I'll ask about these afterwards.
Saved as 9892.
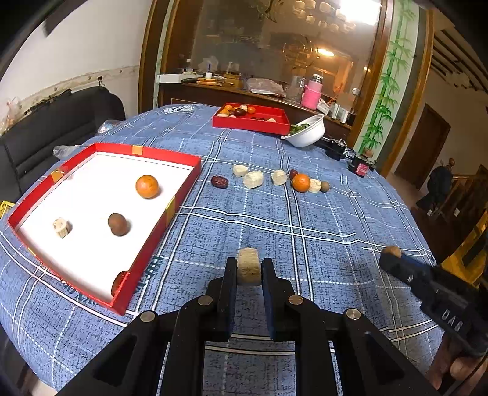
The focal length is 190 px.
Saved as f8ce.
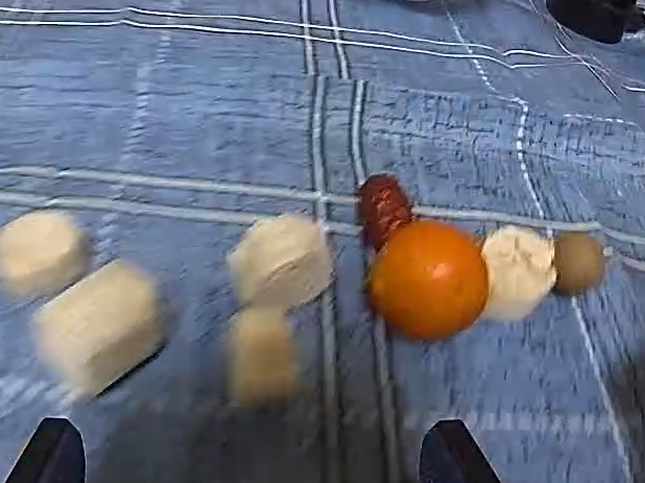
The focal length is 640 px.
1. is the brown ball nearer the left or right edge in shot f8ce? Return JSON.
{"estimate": "right"}
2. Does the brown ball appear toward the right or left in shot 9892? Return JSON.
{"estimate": "left"}
